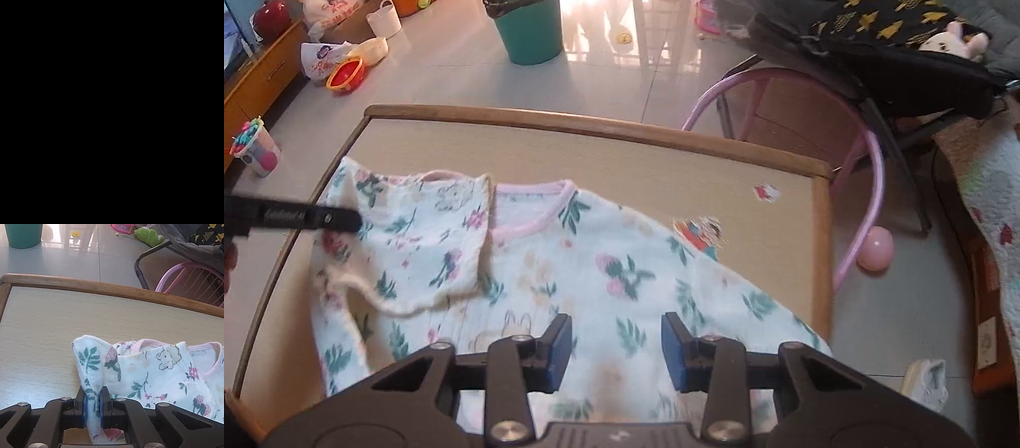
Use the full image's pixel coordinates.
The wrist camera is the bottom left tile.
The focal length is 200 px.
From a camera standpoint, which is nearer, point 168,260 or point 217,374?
point 217,374

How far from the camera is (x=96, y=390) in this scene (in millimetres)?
137

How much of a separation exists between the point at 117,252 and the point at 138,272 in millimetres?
202

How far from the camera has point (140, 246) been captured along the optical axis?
119.8cm

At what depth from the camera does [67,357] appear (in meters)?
0.21

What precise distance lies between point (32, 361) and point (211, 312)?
11.22 inches

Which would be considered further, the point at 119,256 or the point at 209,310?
the point at 119,256

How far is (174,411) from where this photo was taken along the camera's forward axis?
0.290 feet

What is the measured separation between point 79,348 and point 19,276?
16.0 cm

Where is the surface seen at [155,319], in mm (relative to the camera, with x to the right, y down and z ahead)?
(61, -22, 266)

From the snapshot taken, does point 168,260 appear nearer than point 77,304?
No

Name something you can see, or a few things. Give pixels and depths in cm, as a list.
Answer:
- wooden table (36, 330): 21.3 cm

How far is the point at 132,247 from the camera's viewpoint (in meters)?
1.16

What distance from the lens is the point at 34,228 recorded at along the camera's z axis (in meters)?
0.87

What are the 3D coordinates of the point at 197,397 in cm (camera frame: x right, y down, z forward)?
(9.4, 6.5, 19.2)

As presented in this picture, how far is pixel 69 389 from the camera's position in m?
0.19

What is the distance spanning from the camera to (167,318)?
274mm

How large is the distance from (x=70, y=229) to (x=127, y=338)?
1165 millimetres
